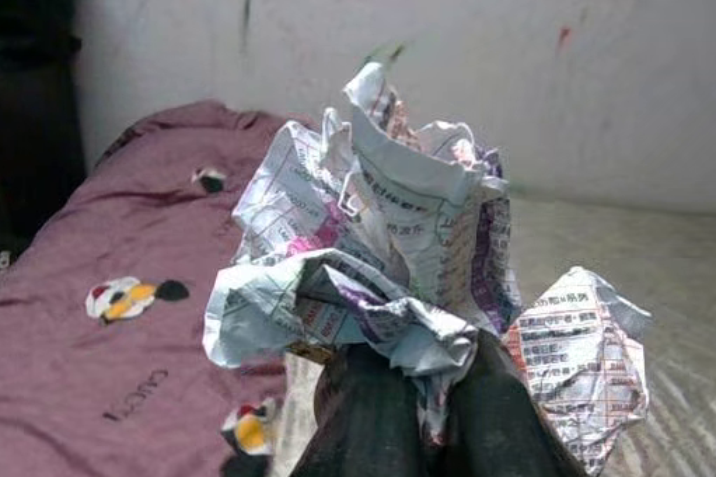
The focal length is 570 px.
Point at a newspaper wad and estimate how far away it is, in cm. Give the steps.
Position in the image: (576, 350)
Opposite edges: (534, 305), (642, 418)
Size in pixels = sqrt((642 - 534)^2 + (418 - 305)^2) = 156 px
Real size ≈ 3.0 cm
Distance = focal length * real size / size in pixels = 570 * 3.0 / 156 = 11.0 cm
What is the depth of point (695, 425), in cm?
73.9
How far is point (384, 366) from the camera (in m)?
0.08
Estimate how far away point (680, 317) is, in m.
0.99
